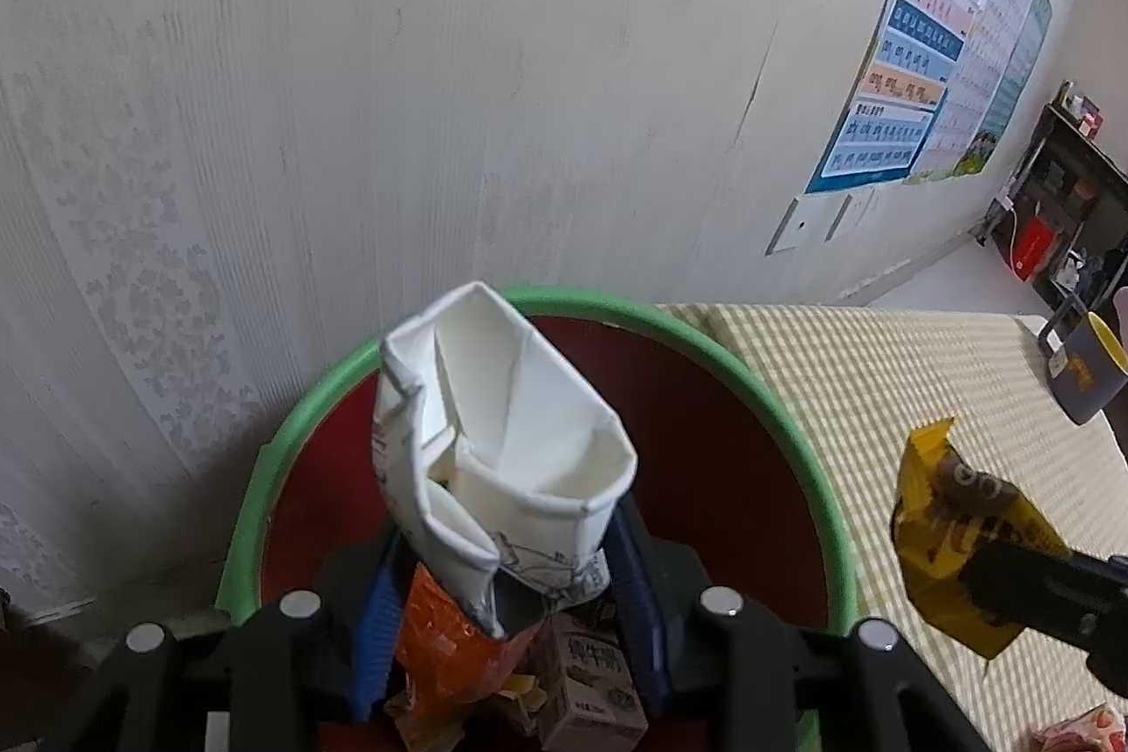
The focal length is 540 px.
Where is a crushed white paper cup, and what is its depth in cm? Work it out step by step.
Location: (500, 461)
Edge pixels: (405, 533), (592, 387)
Apparent size = sqrt((592 - 405)^2 + (533 - 387)^2) = 237 px
Real size: about 4.2 cm
Distance from the camera = focal length * real size / apparent size = 540 * 4.2 / 237 = 9.6 cm
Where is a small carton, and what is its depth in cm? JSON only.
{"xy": [593, 719], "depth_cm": 24.6}
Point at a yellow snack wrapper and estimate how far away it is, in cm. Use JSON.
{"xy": [949, 509], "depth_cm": 10.0}
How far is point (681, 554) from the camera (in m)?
0.090
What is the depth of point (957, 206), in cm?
113.0
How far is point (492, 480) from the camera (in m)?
0.087
